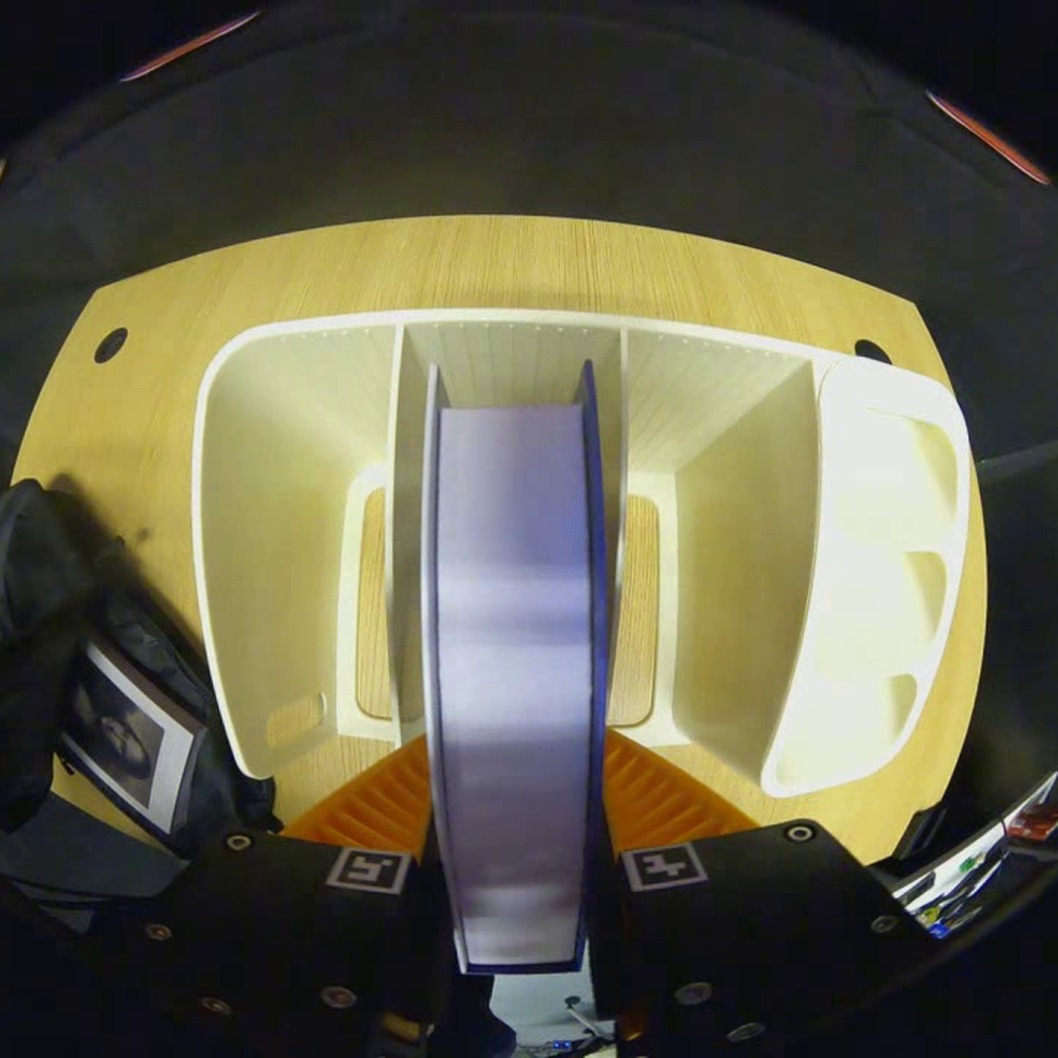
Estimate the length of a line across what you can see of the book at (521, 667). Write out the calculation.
Physical span: about 3.8 cm
Opposite edges: (426, 669), (609, 666)
Apparent span = sqrt((609 - 426)^2 + (669 - 666)^2) = 183 px
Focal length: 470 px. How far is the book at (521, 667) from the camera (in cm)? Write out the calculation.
Depth = focal length * physical span / apparent span = 470 * 3.8 / 183 = 9.8 cm
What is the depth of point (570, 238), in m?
0.36
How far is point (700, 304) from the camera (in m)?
0.35
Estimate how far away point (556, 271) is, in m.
0.35
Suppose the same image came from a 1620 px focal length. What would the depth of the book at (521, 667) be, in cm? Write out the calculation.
Depth = focal length * physical span / apparent span = 1620 * 3.8 / 183 = 33.6 cm
